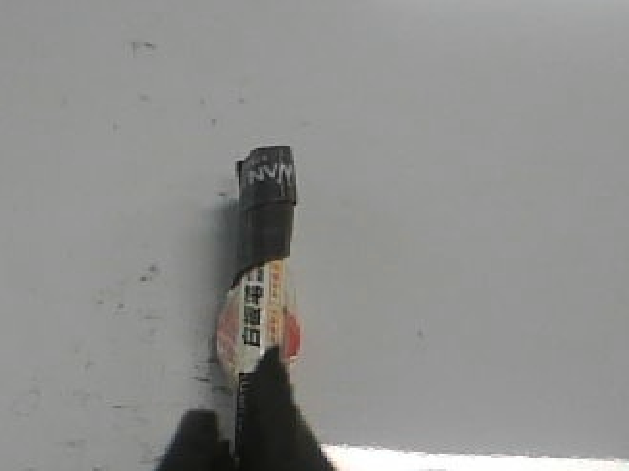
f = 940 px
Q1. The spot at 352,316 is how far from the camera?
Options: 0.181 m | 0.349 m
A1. 0.349 m

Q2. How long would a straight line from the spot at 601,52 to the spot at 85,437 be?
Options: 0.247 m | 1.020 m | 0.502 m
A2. 0.247 m

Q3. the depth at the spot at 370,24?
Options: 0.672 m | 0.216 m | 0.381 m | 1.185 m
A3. 0.381 m

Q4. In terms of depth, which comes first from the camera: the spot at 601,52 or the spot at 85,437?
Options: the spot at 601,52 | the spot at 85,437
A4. the spot at 85,437

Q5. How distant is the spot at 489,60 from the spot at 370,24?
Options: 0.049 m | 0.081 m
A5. 0.049 m

